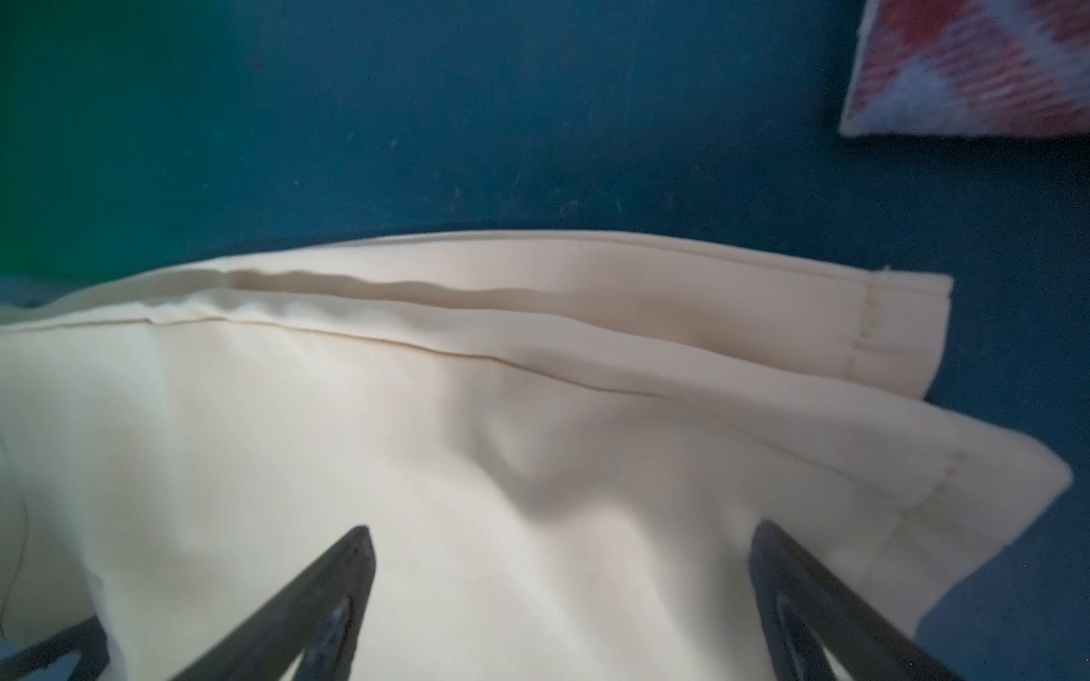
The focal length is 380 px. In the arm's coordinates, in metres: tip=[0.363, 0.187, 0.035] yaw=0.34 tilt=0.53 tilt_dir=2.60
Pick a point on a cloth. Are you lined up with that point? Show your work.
Cloth: at (562, 405)
Going straight down, the gripper lands at: (578, 506)
Offset right in the image ≈ -0.005 m
Offset up in the image ≈ 0.028 m
Image right, in the arm's axes = (cos(yaw), sin(yaw)) = (cos(0.34), sin(0.34)) = (0.943, 0.333)
Image up, in the arm's axes = (-sin(yaw), cos(yaw)) = (-0.333, 0.943)
Move = offset right · image right + offset up · image up = -0.005 · (0.943, 0.333) + 0.028 · (-0.333, 0.943) = (-0.014, 0.025) m
New position = tip + move = (0.363, 0.187) + (-0.014, 0.025) = (0.349, 0.212) m
Distance to move = √((-0.014)² + 0.025²) = 0.029 m
Lined up (within 0.02 m)? 0.029 ≥ 0.02, so no
